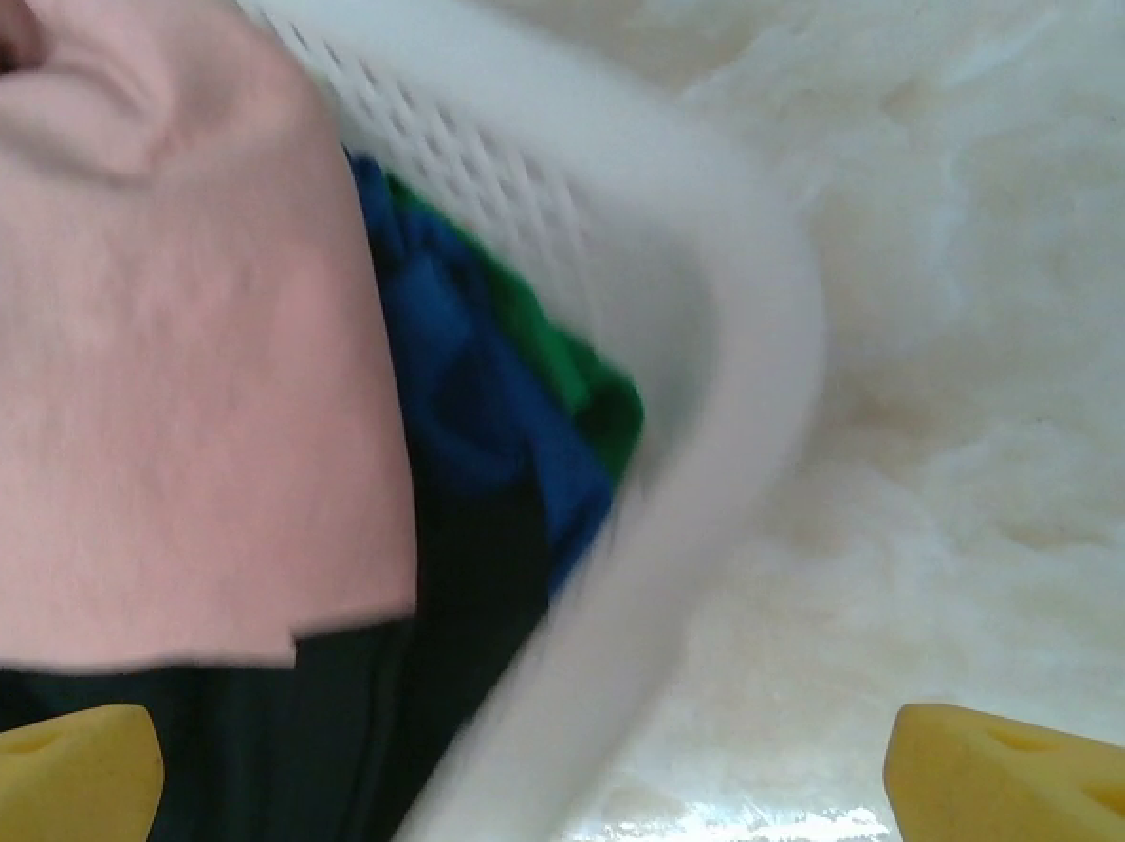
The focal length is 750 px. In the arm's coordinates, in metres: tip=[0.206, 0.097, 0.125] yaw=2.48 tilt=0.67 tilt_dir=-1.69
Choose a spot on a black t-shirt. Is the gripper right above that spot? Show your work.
Black t-shirt: at (198, 776)
Going straight down, the gripper lands at: (686, 634)
Offset right in the image: about -0.101 m
Offset up in the image: about -0.028 m
Image right, in the arm's axes = (cos(yaw), sin(yaw)) = (cos(2.48), sin(2.48)) = (-0.789, 0.614)
Image up, in the arm's axes = (-sin(yaw), cos(yaw)) = (-0.614, -0.789)
Move = offset right * image right + offset up * image up = -0.101 * (-0.789, 0.614) + (-0.028) * (-0.614, -0.789) = (0.097, -0.040) m
Target = tip + move = (0.206, 0.097) + (0.097, -0.040) = (0.303, 0.057) m
Distance to move = sqrt(0.097^2 + (-0.040)^2) = 0.105 m
Lined up (within 0.02 m)? 0.105 >= 0.02, so no
